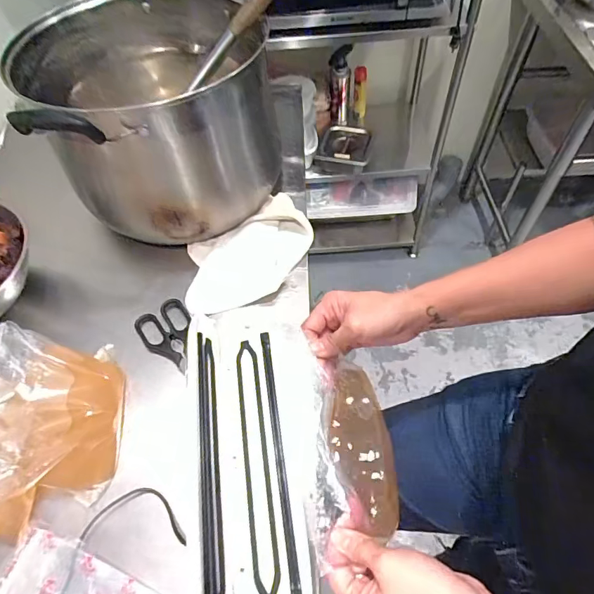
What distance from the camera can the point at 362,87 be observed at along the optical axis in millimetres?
1410

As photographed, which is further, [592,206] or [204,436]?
[592,206]

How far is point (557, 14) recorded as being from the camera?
1100mm

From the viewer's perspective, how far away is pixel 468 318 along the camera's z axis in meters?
0.41

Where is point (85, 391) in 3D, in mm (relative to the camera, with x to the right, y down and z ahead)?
(-239, 107, 502)

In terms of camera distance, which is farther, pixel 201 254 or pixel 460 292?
pixel 201 254

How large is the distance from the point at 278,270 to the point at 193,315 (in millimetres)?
141

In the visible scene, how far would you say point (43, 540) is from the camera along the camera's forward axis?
45.2cm

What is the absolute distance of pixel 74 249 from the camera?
2.291ft

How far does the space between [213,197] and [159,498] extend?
396 mm

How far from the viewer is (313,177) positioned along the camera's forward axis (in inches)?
51.29

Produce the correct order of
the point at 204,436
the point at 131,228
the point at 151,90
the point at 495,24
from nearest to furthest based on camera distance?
the point at 204,436, the point at 131,228, the point at 151,90, the point at 495,24

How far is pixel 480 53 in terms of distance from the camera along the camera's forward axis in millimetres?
1299

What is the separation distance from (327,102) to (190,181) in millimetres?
920

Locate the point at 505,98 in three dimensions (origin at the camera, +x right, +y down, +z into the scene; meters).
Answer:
(0.678, -0.647, 1.379)

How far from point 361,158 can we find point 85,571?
1178 mm

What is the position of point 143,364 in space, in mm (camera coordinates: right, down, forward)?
(-242, 106, 696)

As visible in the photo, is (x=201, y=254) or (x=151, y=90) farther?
(x=151, y=90)

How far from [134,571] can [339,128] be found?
3.824 ft

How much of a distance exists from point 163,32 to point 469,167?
4.153 feet

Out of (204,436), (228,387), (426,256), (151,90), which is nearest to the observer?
(204,436)

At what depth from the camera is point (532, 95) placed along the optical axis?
136.9cm

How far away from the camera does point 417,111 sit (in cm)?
153.0
